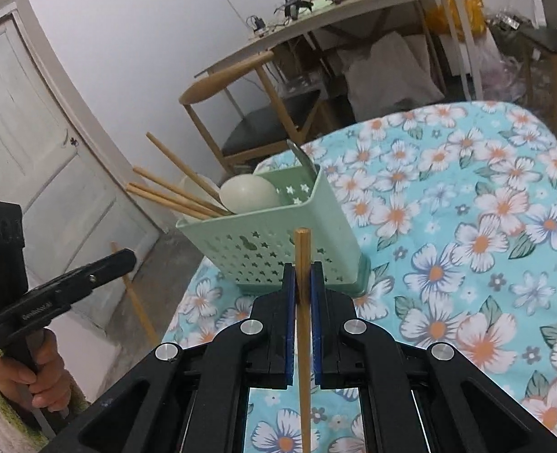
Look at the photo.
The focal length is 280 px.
Quick one: depth of the pale green perforated utensil basket at (254, 251)?
Answer: Seen from the camera, the pale green perforated utensil basket at (254, 251) lies at a depth of 291 mm.
Please tell me the depth of the white spoon at (250, 192) as seen from the camera.
Answer: The distance between the lens and the white spoon at (250, 192) is 266 mm.
which is deeper the spot at (163, 45) or the spot at (187, 110)
Answer: Of the two, the spot at (163, 45) and the spot at (187, 110), the farther is the spot at (163, 45).
Measure the straight-line distance from the pale green perforated utensil basket at (254, 251) to the white spoon at (250, 192).
Answer: The direct distance between the pale green perforated utensil basket at (254, 251) and the white spoon at (250, 192) works out to 64 mm.
Let me know the depth of the spot at (291, 135).
Answer: The spot at (291, 135) is at a depth of 887 mm.
How much is the distance from the spot at (291, 135) to the spot at (490, 353)?
Answer: Between the spot at (291, 135) and the spot at (490, 353), the distance is 839 mm.
